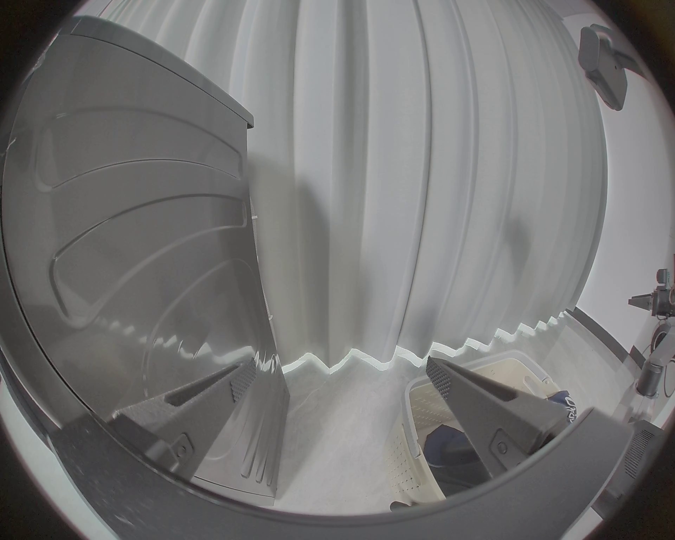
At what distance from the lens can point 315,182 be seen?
1.481ft

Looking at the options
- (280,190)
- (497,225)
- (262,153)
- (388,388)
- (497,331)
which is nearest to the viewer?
(262,153)

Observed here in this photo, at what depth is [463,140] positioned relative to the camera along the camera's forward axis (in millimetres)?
400

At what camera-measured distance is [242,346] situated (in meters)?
0.279

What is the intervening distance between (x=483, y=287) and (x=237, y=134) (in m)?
0.885

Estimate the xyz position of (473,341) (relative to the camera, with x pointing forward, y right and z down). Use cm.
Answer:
(78.4, 71.7, 38.0)

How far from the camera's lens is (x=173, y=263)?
0.142 m

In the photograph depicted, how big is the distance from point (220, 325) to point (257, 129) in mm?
453

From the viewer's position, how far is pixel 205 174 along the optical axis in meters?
0.180

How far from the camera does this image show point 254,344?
1.082 ft

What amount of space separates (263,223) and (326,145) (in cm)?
25.8

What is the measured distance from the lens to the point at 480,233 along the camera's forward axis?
560 mm

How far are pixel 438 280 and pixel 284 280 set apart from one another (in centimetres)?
51.9

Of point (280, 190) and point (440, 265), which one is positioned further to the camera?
point (440, 265)

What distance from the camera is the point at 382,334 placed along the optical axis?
2.196 ft

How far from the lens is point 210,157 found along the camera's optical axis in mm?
183

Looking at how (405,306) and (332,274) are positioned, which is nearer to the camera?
(332,274)

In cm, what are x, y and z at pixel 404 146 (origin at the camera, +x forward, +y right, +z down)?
(42.0, 18.2, -33.3)

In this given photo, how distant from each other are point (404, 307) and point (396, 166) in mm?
446

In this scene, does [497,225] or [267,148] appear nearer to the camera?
[267,148]

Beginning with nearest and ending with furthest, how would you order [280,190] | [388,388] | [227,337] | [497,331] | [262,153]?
[227,337] < [262,153] < [280,190] < [388,388] < [497,331]

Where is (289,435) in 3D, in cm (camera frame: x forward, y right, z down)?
(45.2, -15.2, 53.7)

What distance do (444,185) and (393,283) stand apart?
35.3cm
